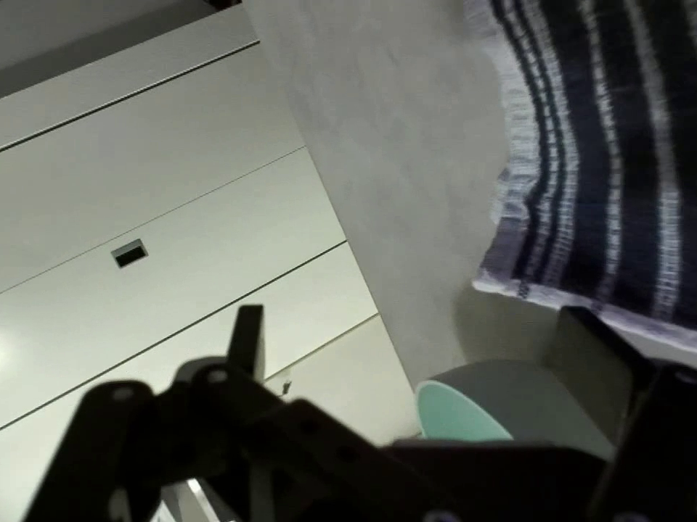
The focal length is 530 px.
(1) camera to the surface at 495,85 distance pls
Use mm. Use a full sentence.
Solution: In this image, the depth of the surface at 495,85 is roughly 269mm.
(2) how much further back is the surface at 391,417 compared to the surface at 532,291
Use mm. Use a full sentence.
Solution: Subtracting the depth of the surface at 532,291 from that of the surface at 391,417 gives 1741mm.
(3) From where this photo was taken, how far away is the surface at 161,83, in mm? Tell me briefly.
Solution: The camera is separated from the surface at 161,83 by 1570mm.
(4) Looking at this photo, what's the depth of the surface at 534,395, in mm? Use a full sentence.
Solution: The camera sees the surface at 534,395 at a depth of 285mm.
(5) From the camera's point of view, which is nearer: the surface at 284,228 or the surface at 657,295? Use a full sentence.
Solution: The nearer to the camera, of the surface at 284,228 and the surface at 657,295, is the surface at 657,295.
